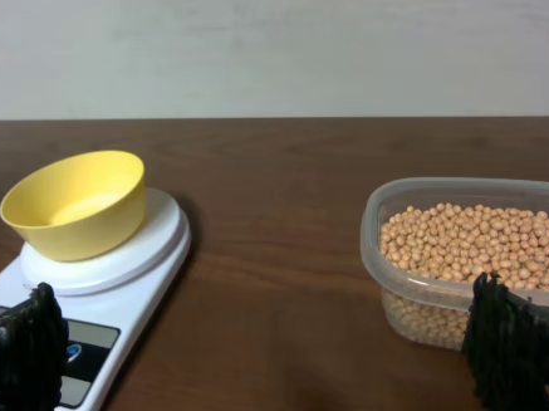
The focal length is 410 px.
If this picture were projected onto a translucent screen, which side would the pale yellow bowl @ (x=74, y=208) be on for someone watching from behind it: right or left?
Right.
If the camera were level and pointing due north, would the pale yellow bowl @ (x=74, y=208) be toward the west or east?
West.
